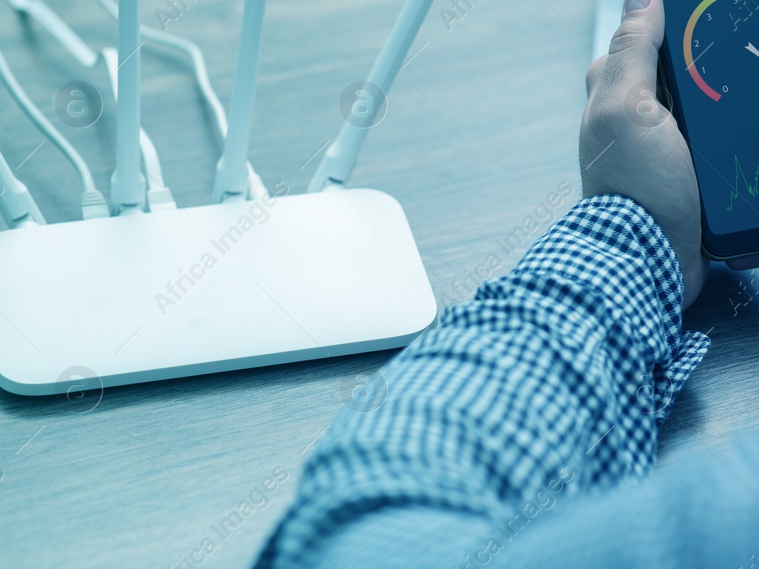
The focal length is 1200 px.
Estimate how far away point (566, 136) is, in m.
0.555
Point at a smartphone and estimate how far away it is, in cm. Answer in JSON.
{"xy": [741, 66], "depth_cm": 48.5}
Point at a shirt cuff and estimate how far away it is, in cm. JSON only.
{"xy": [624, 288], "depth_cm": 43.7}
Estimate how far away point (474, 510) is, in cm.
36.3
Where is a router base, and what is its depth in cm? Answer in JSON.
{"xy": [199, 291], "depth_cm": 46.0}
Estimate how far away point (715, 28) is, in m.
0.486
